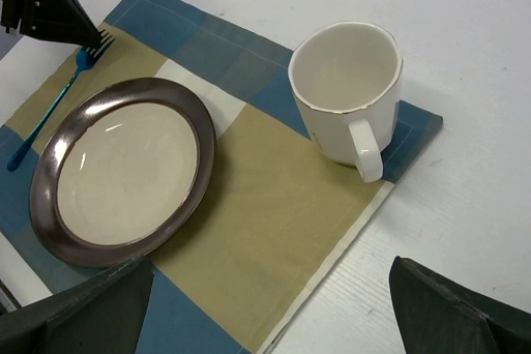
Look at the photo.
Operator: Which half of the photo, left or right, would you crop off to get rid of the mug?
Robot: right
Operator: Turning the image 90 degrees counterclockwise, in which half would the mug land, bottom or top?
Robot: top
Operator: Is the plate at (122, 173) closer to the image's left edge than to its right edge?
Robot: yes
